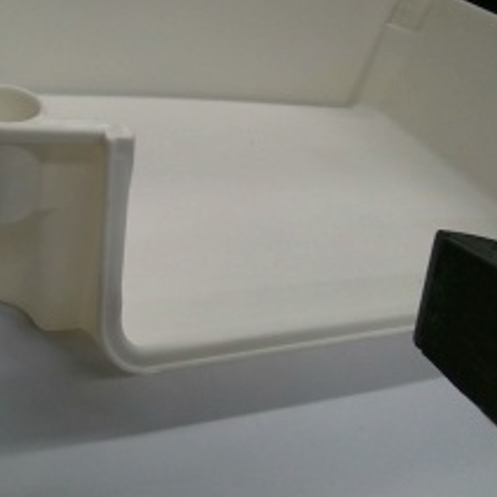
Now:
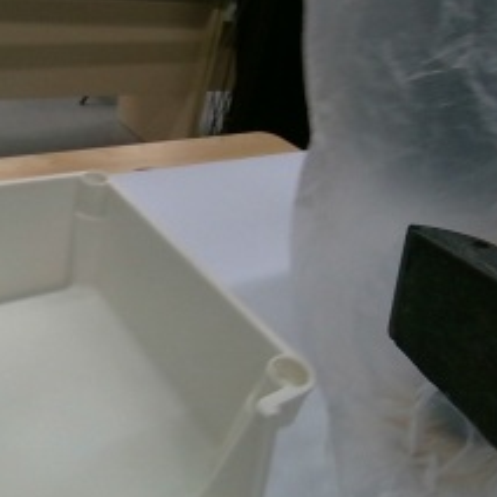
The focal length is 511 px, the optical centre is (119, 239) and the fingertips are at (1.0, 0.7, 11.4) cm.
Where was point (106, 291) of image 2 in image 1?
[399, 112]
